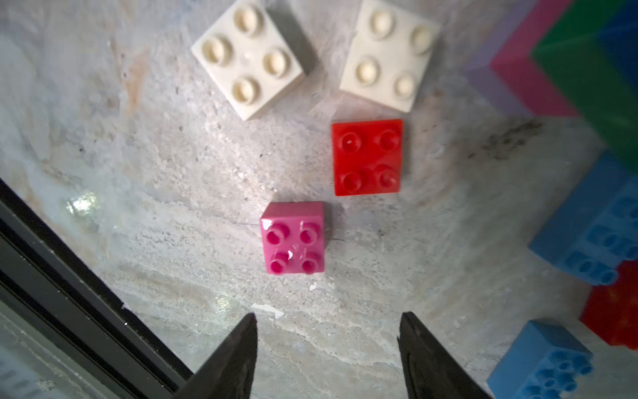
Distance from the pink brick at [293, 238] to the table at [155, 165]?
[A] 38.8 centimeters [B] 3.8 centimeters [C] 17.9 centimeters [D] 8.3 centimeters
[D] 8.3 centimeters
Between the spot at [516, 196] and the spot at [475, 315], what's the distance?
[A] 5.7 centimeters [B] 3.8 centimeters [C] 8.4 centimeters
[C] 8.4 centimeters
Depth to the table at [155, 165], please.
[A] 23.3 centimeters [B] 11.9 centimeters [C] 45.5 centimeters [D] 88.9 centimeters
[B] 11.9 centimeters
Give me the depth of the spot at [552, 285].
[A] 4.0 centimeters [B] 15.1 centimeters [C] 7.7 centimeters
[B] 15.1 centimeters
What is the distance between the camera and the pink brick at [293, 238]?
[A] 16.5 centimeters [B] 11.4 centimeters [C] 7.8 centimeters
[B] 11.4 centimeters
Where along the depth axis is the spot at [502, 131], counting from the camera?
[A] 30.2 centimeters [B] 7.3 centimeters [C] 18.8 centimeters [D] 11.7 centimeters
[D] 11.7 centimeters
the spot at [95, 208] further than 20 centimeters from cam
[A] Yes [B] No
[B] No
